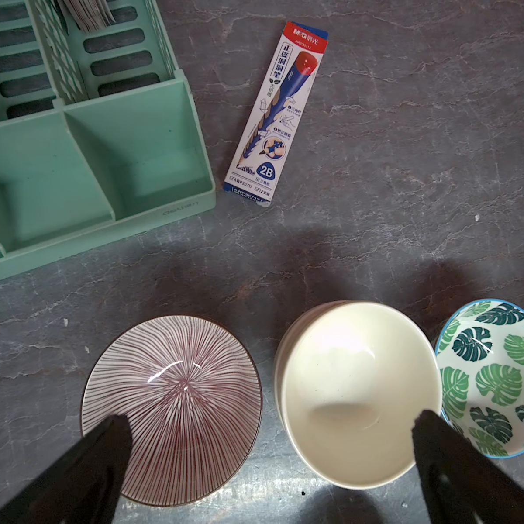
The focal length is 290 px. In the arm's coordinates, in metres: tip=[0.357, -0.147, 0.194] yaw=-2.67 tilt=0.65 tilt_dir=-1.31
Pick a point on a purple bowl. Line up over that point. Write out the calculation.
Purple bowl: at (172, 408)
Going straight down, the gripper lands at: (245, 365)
Offset right in the image ≈ -0.054 m
Offset up in the image ≈ -0.036 m
Image right, in the arm's axes = (cos(yaw), sin(yaw)) = (cos(-2.67), sin(-2.67)) = (-0.891, -0.454)
Image up, in the arm's axes = (-sin(yaw), cos(yaw)) = (0.454, -0.891)
Move = offset right * image right + offset up * image up = -0.054 * (-0.891, -0.454) + (-0.036) * (0.454, -0.891) = (0.032, 0.057) m
Target = tip + move = (0.357, -0.147) + (0.032, 0.057) = (0.389, -0.090) m
Distance to move = sqrt(0.032^2 + 0.057^2) = 0.065 m
Already lined up (within 0.02 m)? 0.065 >= 0.02, so no
